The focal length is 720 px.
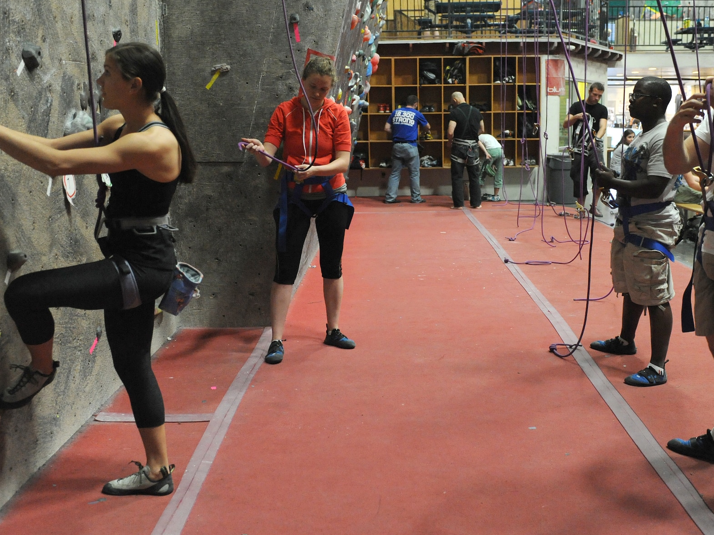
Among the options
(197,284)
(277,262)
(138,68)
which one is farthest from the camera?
(277,262)

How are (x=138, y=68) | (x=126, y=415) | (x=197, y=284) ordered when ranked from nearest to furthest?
(x=138, y=68)
(x=197, y=284)
(x=126, y=415)

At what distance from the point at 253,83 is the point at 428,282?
7.20 feet

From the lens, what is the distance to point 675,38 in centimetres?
1549

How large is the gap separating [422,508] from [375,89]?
410 inches

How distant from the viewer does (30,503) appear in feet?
7.41

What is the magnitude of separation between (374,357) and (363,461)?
120 cm

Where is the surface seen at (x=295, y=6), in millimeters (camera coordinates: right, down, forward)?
(-335, -1415, 3858)

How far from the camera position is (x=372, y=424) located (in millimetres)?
2880

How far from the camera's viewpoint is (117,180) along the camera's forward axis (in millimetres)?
2100

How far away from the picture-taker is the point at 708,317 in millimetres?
2395

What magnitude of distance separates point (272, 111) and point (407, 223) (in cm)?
485

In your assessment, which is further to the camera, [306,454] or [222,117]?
[222,117]

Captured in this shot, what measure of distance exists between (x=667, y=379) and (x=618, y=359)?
1.09ft

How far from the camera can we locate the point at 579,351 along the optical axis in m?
3.76

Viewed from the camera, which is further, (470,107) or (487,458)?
(470,107)

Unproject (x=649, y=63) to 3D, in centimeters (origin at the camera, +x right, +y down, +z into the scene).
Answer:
(573, -399, 1392)

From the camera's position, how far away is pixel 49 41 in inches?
96.8

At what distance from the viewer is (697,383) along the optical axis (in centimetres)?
327

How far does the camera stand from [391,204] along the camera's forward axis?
35.8 feet

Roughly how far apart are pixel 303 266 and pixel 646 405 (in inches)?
121

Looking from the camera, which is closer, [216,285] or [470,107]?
[216,285]

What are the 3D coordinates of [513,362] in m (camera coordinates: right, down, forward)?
(0.79, 0.48, 3.62)
